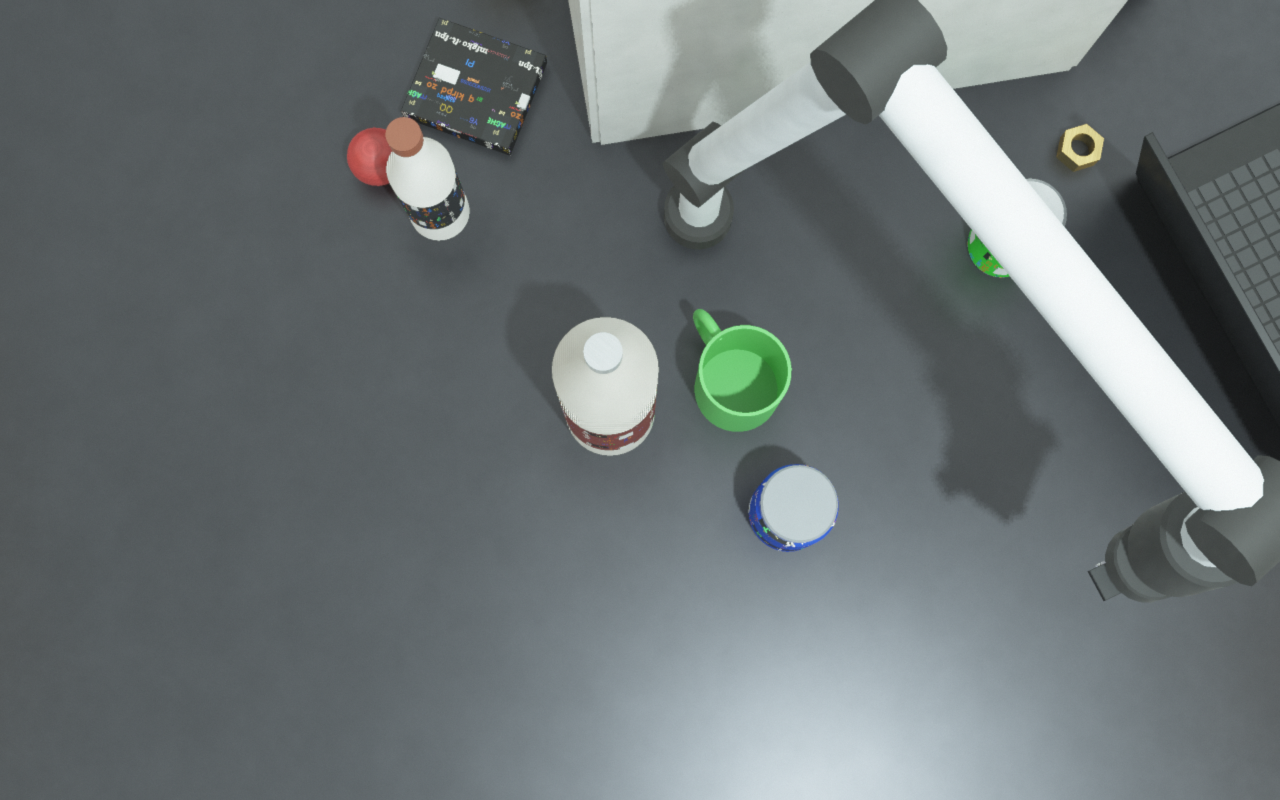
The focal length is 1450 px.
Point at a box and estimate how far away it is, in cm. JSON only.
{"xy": [474, 86], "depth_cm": 145.8}
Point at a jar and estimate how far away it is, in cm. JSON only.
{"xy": [793, 508], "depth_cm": 130.4}
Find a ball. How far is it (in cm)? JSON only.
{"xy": [369, 156], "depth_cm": 141.1}
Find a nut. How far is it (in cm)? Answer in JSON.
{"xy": [1085, 137], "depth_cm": 146.2}
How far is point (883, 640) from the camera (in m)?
1.40
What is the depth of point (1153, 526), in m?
0.94
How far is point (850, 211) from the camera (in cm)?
146.1
